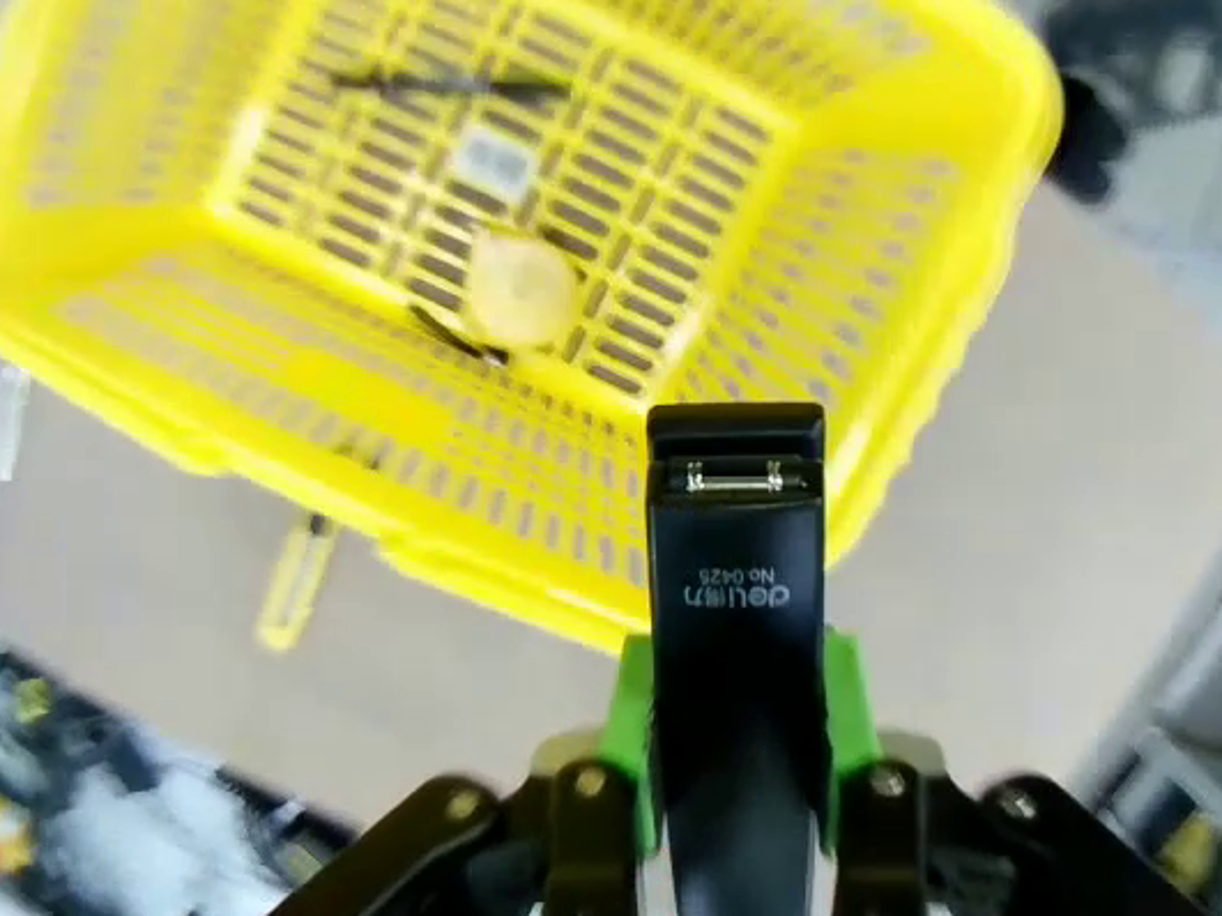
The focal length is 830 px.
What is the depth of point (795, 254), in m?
0.38
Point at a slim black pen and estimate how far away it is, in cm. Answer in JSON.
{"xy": [449, 84], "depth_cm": 38.5}
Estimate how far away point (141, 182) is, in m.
0.30
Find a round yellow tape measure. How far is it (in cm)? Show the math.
Location: (518, 288)
Edge pixels: (510, 351), (533, 238)
Apparent size = √((533 - 510)² + (351 - 238)²) = 115 px
Physical size ≈ 5.8 cm
Depth = focal length × physical size / apparent size = 830 × 5.8 / 115 = 41.9 cm
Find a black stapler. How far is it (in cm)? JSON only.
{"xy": [735, 638], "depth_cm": 12.1}
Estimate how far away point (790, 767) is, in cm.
12.6
